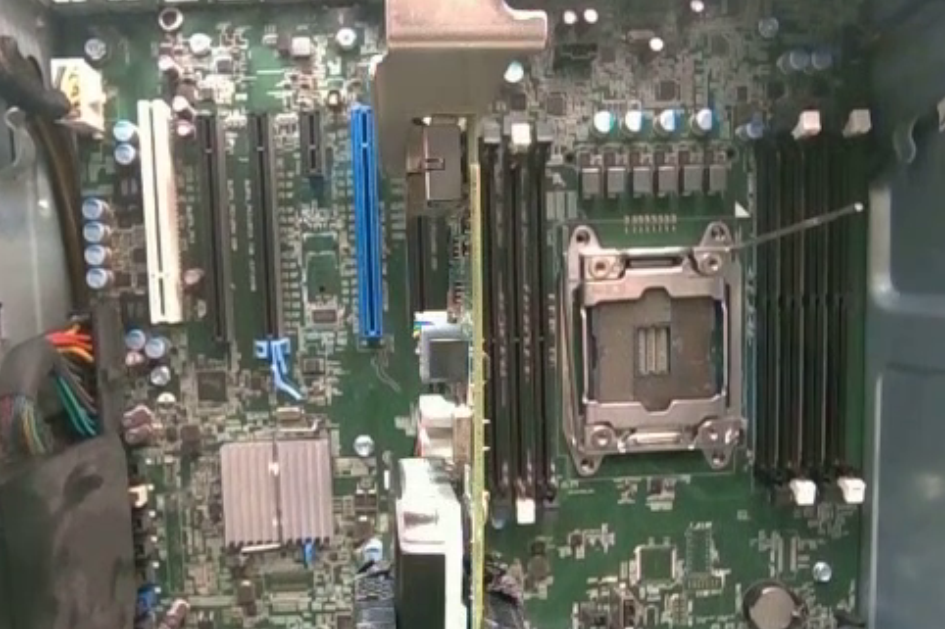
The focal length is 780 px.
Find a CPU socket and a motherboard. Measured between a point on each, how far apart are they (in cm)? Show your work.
CPU socket: at (653, 314), depth ~ 31.6 cm
Motherboard: at (675, 520), depth ~ 32.7 cm
Gap in the image plane ~ 8.8 cm
Depth gap = 32.7 - 31.6 = 1.1 cm
Distance = sqrt(gap in the image plane**2 + depth gap**2) = sqrt(8.8**2 + 1.1**2) = 8.9 cm
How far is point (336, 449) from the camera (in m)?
0.322
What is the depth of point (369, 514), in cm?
32.4
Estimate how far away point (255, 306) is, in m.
0.315
